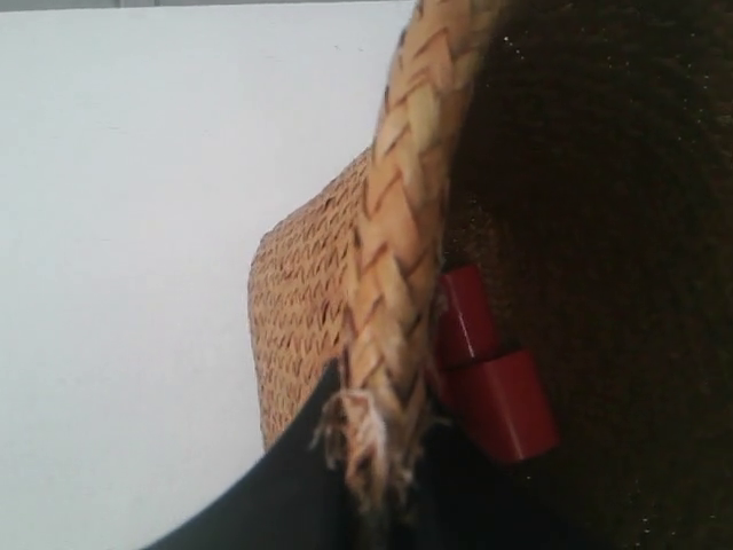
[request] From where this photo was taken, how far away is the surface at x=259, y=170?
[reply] About 0.49 m.
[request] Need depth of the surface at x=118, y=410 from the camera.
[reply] Roughly 0.36 m from the viewpoint.
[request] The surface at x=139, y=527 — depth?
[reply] It's roughly 0.32 m from the lens.
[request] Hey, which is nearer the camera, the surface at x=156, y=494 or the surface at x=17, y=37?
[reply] The surface at x=156, y=494 sits closer.
